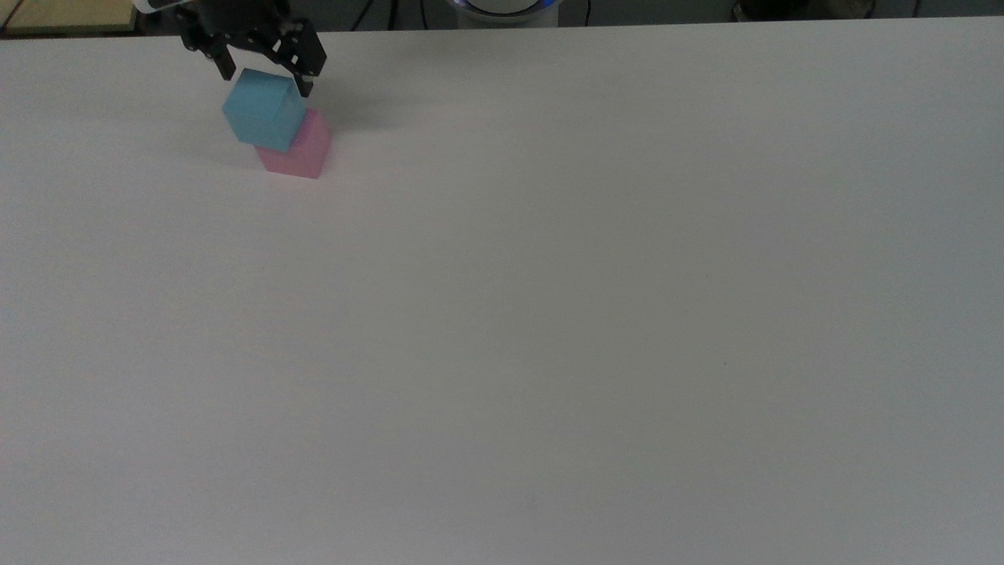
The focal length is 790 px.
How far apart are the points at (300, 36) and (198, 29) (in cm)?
13.9
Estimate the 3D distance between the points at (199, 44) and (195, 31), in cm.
1.5
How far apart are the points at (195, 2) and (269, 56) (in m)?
0.093
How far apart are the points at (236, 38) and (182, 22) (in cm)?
5.6
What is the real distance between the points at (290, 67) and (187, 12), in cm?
11.0
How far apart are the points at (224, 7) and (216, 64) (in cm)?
14.2
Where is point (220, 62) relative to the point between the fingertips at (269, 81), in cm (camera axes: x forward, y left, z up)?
-2.8, 4.3, 1.2
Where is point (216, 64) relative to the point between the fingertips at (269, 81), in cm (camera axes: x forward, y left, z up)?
-2.7, 4.8, 1.1
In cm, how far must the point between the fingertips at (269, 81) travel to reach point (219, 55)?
5.7
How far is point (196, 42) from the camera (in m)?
0.854
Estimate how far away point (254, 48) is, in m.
0.827
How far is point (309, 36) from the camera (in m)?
0.825
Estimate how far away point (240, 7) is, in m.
0.762
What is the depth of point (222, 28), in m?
0.781
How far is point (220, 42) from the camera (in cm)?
83.3
